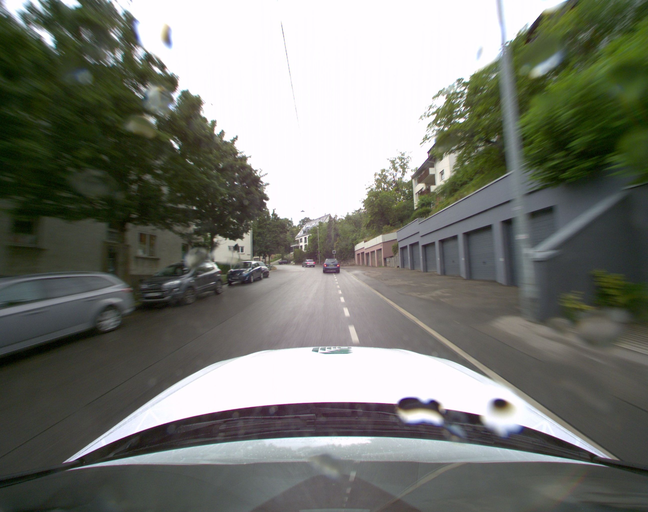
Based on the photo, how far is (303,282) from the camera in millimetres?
14842

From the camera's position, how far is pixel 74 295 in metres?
5.09

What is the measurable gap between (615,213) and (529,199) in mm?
3365

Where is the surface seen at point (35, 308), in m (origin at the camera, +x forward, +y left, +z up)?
(4.35, 5.26, -0.95)

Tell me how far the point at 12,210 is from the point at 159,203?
386cm

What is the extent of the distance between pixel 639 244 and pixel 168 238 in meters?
22.4

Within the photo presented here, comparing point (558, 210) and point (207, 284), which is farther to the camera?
point (207, 284)

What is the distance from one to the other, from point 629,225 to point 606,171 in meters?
1.68

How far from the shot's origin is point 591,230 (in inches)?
217

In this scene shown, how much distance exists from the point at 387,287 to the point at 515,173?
6959 millimetres

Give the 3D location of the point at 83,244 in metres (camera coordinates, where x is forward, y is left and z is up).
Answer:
(11.57, 11.67, 0.48)

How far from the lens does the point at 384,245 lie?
32.1 m

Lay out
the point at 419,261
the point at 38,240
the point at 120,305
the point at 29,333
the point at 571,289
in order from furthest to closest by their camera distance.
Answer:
the point at 419,261 → the point at 38,240 → the point at 120,305 → the point at 571,289 → the point at 29,333

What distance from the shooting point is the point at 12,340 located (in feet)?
13.1

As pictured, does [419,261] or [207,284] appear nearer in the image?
[207,284]

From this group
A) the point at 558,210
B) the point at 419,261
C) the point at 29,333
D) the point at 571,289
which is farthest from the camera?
the point at 419,261

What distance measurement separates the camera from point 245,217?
2005 centimetres

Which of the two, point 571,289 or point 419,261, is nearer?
point 571,289

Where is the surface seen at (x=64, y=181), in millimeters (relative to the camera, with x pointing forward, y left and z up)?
(6911, 7519, 2055)

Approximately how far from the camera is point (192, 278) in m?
9.64

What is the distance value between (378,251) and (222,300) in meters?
27.7

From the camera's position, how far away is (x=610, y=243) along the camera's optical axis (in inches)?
220

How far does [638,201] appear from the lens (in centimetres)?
546
